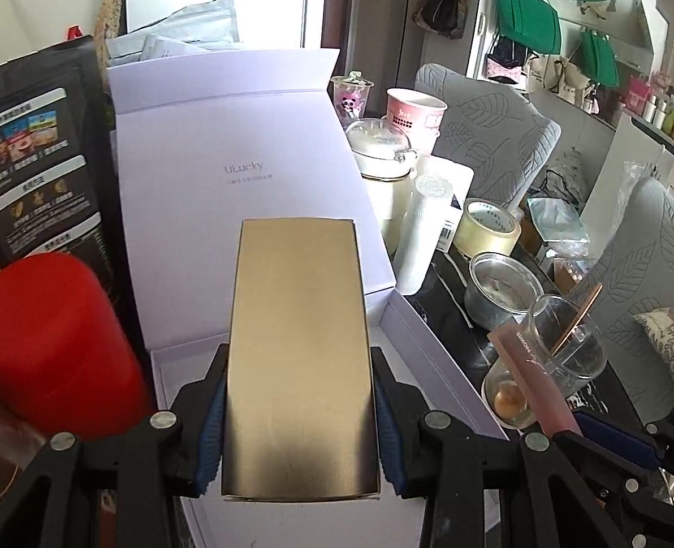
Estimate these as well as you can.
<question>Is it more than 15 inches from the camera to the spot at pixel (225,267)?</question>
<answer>no</answer>
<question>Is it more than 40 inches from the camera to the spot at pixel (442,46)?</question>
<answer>yes</answer>
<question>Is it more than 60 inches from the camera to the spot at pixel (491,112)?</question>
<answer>no</answer>
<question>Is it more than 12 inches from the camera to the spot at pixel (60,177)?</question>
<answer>no</answer>
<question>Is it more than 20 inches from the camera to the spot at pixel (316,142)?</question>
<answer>no</answer>
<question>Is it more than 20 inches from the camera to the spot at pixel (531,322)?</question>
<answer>no</answer>
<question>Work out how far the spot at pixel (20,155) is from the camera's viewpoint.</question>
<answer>about 5.9 inches</answer>
